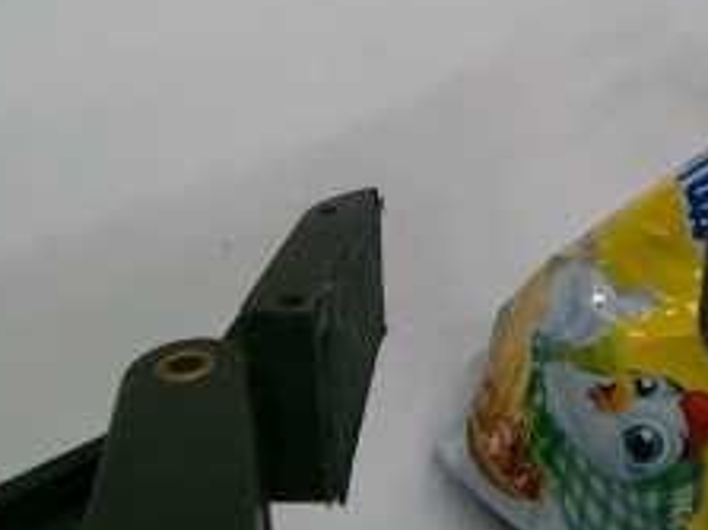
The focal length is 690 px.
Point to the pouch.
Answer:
[693, 344]

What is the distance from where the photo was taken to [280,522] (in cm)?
21.7

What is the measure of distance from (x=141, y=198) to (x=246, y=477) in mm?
217

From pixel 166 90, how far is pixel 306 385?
0.774 ft

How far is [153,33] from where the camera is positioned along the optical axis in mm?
302

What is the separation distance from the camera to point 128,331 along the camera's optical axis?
0.238m

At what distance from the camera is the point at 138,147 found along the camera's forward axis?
0.895 ft

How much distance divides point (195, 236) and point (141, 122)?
0.054 metres

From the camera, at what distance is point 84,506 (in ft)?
0.242

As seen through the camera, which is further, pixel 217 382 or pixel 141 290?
pixel 141 290

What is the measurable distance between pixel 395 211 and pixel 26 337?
134 mm

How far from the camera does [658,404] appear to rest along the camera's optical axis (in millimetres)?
161

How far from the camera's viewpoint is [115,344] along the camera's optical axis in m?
0.235

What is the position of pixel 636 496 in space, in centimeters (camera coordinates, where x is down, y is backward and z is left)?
(5.7, -16.1, -6.9)

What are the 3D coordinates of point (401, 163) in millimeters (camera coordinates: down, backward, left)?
(-44, -297, -21)

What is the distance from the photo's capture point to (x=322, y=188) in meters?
0.282

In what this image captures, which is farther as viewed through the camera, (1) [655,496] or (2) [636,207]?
(2) [636,207]

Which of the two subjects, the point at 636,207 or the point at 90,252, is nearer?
the point at 636,207
